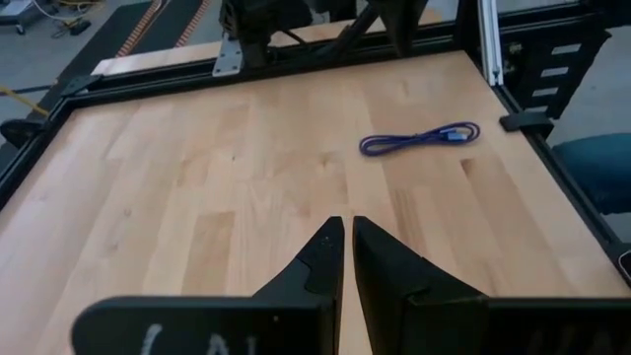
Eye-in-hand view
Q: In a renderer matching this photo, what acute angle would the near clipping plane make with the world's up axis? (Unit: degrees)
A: 49
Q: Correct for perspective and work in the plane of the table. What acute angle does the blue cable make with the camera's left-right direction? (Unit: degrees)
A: 5
